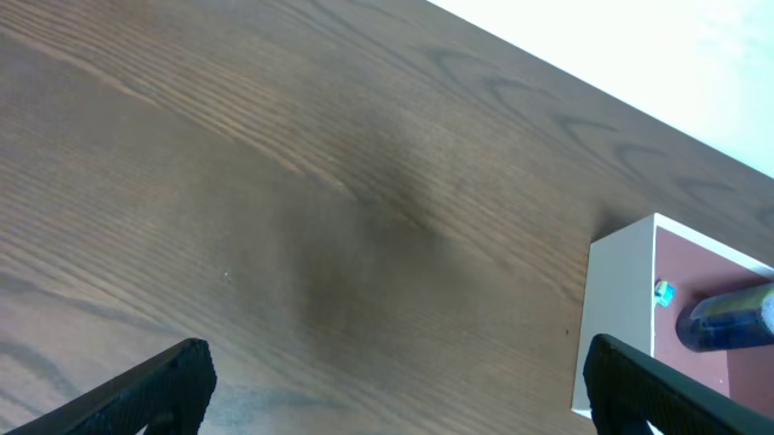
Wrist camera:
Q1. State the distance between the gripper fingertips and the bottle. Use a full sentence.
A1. The Euclidean distance from the gripper fingertips to the bottle is 42.8 centimeters.

